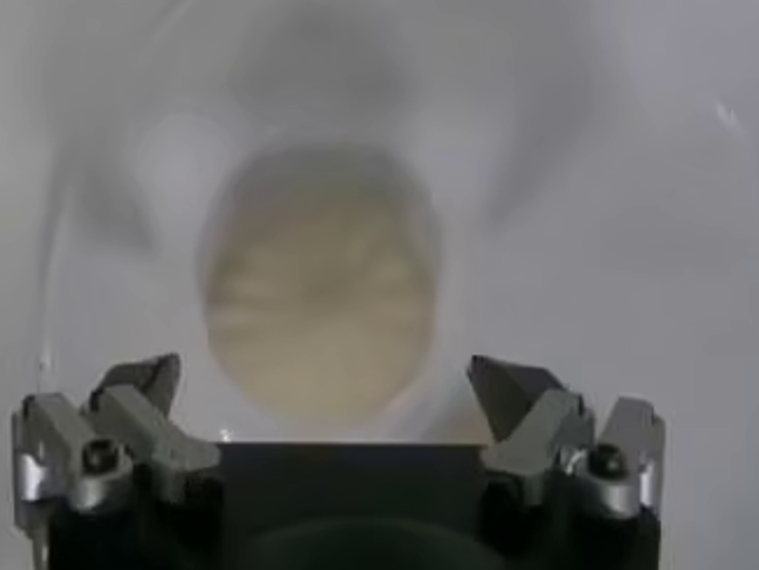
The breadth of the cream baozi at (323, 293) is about 3.2in.
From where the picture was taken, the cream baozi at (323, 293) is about 10.9in away.
